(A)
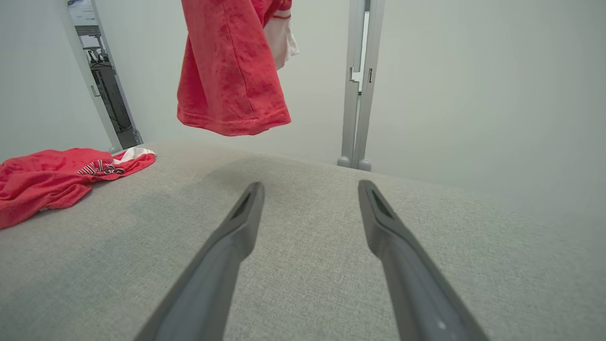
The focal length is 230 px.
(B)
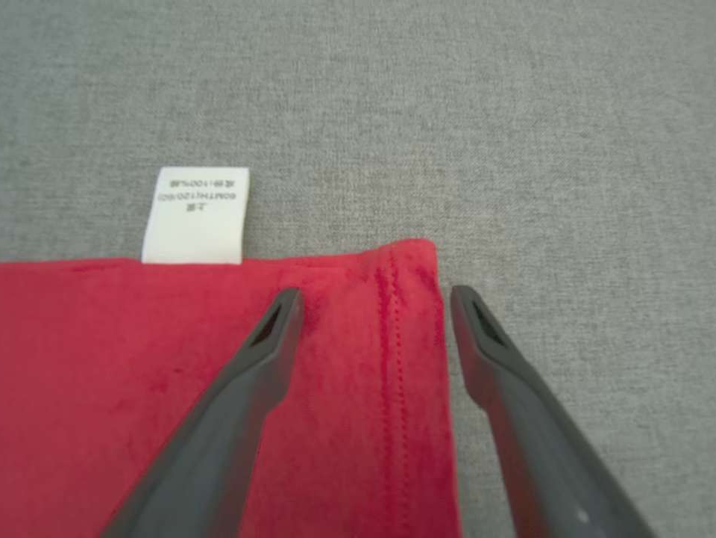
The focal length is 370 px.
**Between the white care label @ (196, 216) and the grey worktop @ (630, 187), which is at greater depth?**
grey worktop

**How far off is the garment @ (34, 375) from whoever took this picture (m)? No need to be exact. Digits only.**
0.09

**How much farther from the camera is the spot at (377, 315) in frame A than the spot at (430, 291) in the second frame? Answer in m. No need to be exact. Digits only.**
0.07

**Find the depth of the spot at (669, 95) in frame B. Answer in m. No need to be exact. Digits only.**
0.15

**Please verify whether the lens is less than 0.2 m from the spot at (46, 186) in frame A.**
nope

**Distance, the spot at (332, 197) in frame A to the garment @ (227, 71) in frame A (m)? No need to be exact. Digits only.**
0.20

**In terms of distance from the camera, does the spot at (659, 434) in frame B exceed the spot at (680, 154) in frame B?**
nope

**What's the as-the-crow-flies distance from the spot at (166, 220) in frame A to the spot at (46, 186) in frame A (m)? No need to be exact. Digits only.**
0.20

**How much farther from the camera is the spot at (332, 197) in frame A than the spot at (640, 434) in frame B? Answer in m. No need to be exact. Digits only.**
0.21

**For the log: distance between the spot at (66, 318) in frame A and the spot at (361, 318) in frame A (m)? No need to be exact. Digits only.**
0.25

